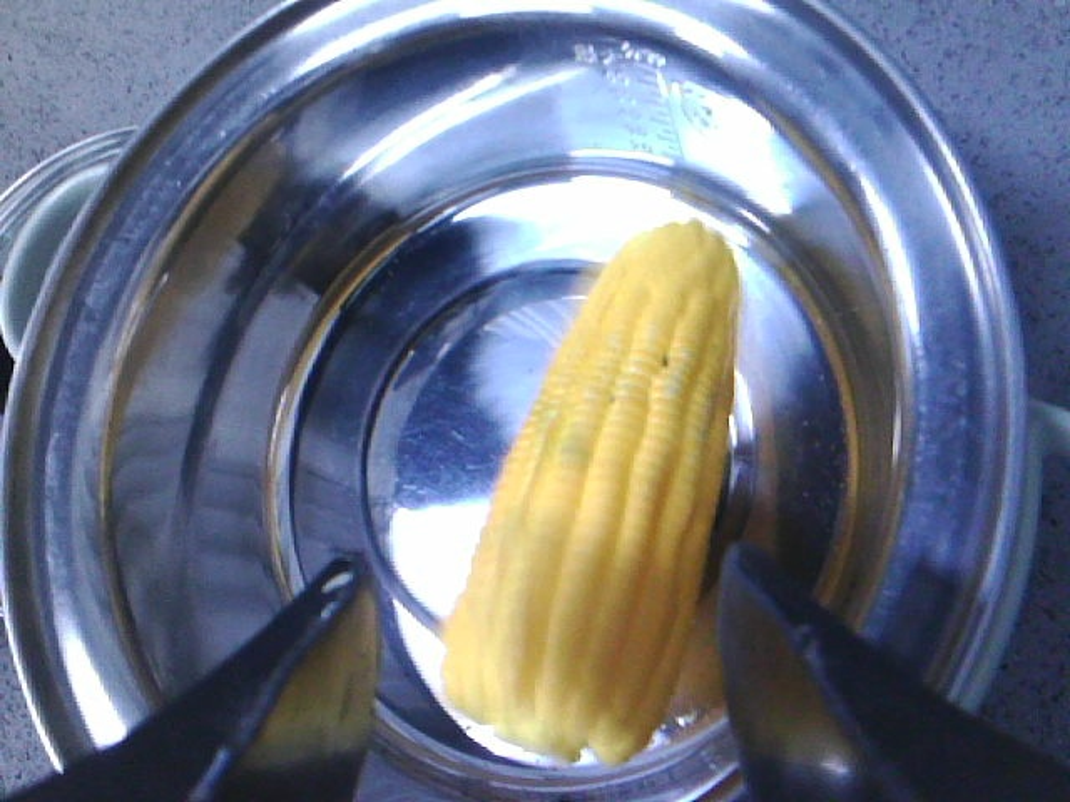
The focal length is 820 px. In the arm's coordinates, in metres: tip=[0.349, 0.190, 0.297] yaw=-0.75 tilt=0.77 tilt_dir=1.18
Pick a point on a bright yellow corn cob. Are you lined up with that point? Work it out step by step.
Bright yellow corn cob: at (570, 622)
Where the gripper would land, going straight down: (648, 629)
Offset right in the image ≈ -0.014 m
Offset up in the image ≈ 0.002 m
Image right, in the arm's axes = (cos(yaw), sin(yaw)) = (cos(-0.75), sin(-0.75)) = (0.732, -0.682)
Image up, in the arm's axes = (-sin(yaw), cos(yaw)) = (0.682, 0.732)
Move = offset right × image right + offset up × image up = -0.014 × (0.732, -0.682) + 0.002 × (0.682, 0.732) = (-0.009, 0.011) m
Goal = tip + move = (0.349, 0.190) + (-0.009, 0.011) = (0.340, 0.201) m
Length of the move = √((-0.009)² + 0.011²) = 0.014 m
Lined up (within 0.02 m)? 0.014 < 0.02, so yes
